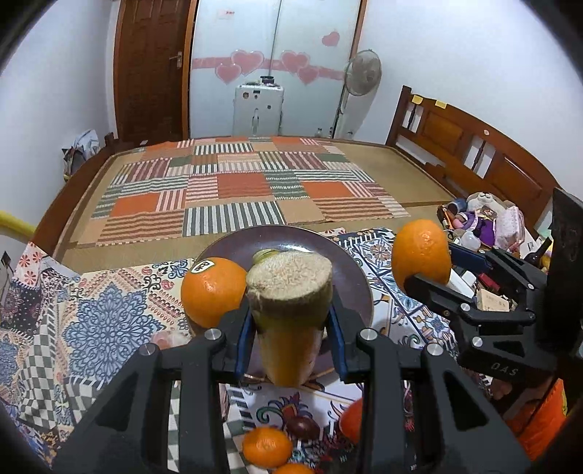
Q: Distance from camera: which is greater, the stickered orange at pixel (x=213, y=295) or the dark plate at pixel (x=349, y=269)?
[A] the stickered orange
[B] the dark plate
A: B
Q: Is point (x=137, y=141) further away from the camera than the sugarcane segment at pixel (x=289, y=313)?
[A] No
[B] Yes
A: B
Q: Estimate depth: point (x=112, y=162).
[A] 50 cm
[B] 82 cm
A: B
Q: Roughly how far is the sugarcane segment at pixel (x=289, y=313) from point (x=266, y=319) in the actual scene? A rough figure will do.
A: 1 cm
